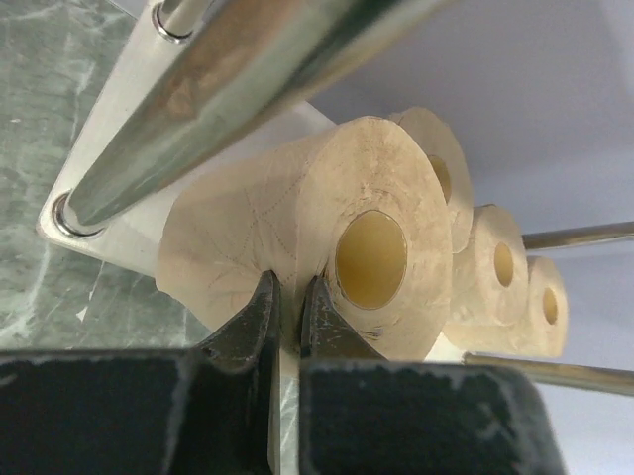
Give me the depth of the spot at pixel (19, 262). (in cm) 26.0 centimetres or so.
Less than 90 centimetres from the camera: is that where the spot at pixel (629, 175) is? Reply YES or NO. YES
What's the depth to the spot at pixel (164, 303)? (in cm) Maybe 32.0 centimetres.
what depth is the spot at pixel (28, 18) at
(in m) Estimated at 0.283 metres.
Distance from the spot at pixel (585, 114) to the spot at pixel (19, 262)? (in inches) I get 20.6 inches.
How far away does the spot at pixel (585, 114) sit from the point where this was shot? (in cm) Depth: 39.9 centimetres.
